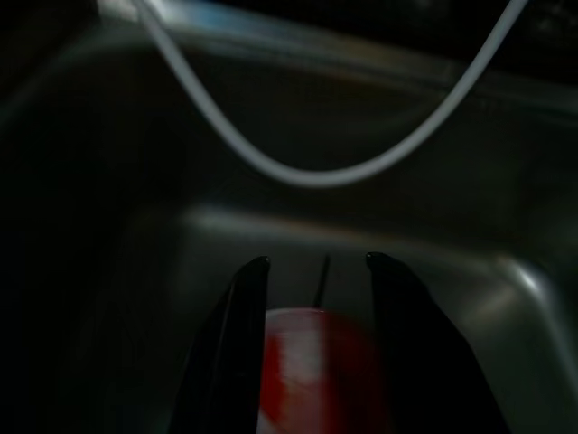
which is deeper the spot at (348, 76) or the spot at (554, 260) The spot at (554, 260)
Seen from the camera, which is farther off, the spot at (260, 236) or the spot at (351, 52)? The spot at (260, 236)
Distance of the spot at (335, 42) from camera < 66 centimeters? Yes
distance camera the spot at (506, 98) 28.5 centimeters
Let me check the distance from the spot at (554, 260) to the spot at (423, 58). 25.4 centimeters
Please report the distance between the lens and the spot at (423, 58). 28.1 centimeters
